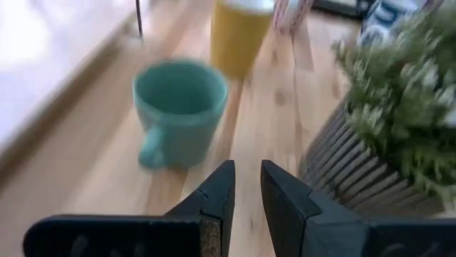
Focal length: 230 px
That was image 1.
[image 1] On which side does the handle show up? Left
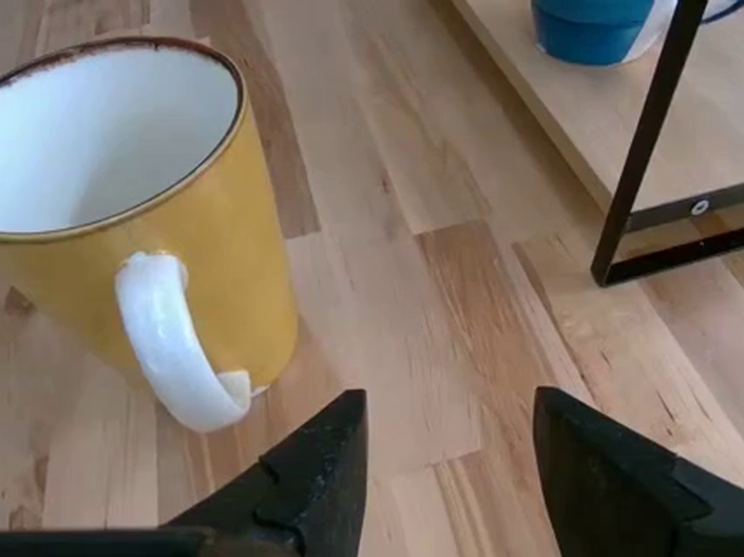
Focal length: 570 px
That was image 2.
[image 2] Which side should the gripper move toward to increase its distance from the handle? Right
